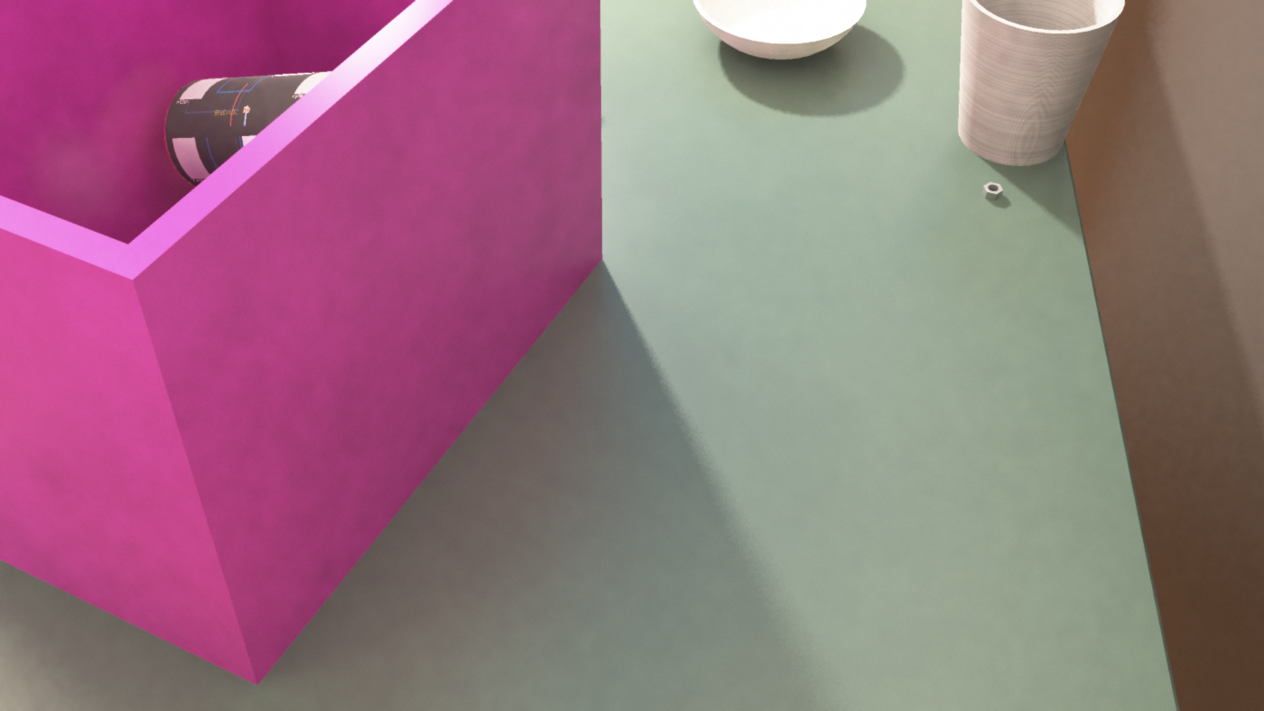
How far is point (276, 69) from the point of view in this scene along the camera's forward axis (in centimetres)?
78.4

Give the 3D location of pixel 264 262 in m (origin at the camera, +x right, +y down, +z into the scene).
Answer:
(-0.126, -0.032, 0.500)

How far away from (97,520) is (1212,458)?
2.319 ft

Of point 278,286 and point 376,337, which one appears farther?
point 376,337

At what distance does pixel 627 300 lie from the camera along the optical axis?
0.763 meters

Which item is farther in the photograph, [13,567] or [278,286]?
[13,567]

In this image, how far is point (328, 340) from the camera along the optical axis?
55.6 cm

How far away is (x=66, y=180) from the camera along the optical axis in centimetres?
66.9

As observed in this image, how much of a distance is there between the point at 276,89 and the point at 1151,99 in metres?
0.763

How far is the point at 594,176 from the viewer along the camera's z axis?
0.739 m

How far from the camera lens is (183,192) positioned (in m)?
0.748

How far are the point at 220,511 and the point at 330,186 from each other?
4.86 inches

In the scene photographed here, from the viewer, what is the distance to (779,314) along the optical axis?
0.756m

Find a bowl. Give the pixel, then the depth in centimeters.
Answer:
(780, 24), 94.7 centimeters

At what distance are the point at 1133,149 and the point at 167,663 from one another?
90.0 centimetres

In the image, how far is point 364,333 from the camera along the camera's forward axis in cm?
57.9

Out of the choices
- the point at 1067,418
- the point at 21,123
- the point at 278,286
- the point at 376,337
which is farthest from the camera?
the point at 1067,418

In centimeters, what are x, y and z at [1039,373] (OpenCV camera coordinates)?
(20.3, 0.9, 72.6)
